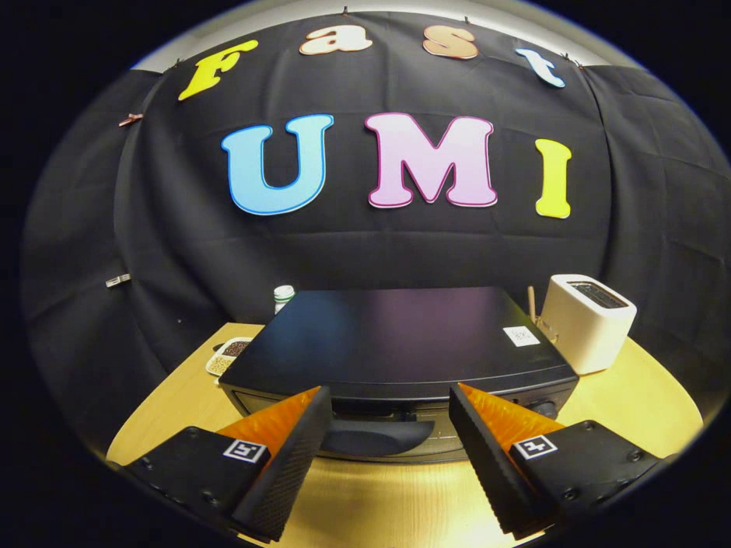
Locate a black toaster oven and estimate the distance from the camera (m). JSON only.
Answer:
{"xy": [393, 340], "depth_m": 0.237}

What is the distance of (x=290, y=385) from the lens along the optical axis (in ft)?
0.60

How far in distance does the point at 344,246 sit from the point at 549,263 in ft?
2.19

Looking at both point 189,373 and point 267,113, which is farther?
point 267,113

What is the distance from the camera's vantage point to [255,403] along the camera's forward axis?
18.7 centimetres

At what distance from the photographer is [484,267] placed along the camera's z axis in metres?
0.70

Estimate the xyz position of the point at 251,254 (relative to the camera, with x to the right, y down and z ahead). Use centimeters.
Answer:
(-33.7, -6.8, 69.8)

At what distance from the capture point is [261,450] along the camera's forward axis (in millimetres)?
63

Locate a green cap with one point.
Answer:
[282, 297]

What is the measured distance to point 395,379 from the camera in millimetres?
182

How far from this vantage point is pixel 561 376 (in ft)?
0.47

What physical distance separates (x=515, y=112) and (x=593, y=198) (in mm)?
461

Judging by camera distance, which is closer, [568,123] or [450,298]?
[450,298]

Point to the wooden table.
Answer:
[634, 397]

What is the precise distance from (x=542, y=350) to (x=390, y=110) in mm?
717

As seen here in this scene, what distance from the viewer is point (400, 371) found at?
19.0 centimetres

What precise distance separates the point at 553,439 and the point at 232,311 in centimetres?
86.4

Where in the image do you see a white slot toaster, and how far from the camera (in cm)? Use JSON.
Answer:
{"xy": [586, 319], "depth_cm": 32.0}

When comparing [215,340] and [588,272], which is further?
[588,272]

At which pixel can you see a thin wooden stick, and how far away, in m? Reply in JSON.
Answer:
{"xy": [532, 305], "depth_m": 0.435}

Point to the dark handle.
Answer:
[375, 437]

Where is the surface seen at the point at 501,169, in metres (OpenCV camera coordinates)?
(0.382, -0.354, 0.605)

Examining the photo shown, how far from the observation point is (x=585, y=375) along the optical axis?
11.93 inches
